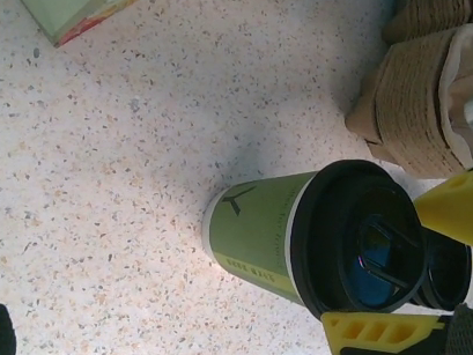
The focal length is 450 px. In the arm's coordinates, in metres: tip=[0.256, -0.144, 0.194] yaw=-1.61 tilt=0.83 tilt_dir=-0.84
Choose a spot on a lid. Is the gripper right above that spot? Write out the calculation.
Lid: at (362, 252)
Spot straight below the gripper: (18, 245)
Offset right in the image ≈ 0.128 m
Offset up in the image ≈ 0.000 m
Image right, in the arm's axes = (cos(yaw), sin(yaw)) = (cos(-1.61), sin(-1.61)) = (-0.039, -0.999)
Image up, in the arm's axes = (-sin(yaw), cos(yaw)) = (0.999, -0.039)
Move = offset right · image right + offset up · image up = 0.128 · (-0.039, -0.999) + 0.000 · (0.999, -0.039) = (-0.005, -0.128) m
Target = tip + move = (0.256, -0.144) + (-0.005, -0.128) = (0.251, -0.272) m
Distance to move = √((-0.005)² + (-0.128)²) = 0.128 m
Lined up (within 0.02 m)? 0.128 ≥ 0.02, so no
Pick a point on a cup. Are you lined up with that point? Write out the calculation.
Cup: at (252, 241)
Spot straight below the gripper: (18, 245)
Offset right in the image ≈ 0.107 m
Offset up in the image ≈ 0.002 m
Image right, in the arm's axes = (cos(yaw), sin(yaw)) = (cos(-1.61), sin(-1.61)) = (-0.039, -0.999)
Image up, in the arm's axes = (-sin(yaw), cos(yaw)) = (0.999, -0.039)
Move = offset right · image right + offset up · image up = 0.107 · (-0.039, -0.999) + 0.002 · (0.999, -0.039) = (-0.002, -0.107) m
Target = tip + move = (0.256, -0.144) + (-0.002, -0.107) = (0.254, -0.251) m
Distance to move = √((-0.002)² + (-0.107)²) = 0.107 m
Lined up (within 0.02 m)? 0.107 ≥ 0.02, so no
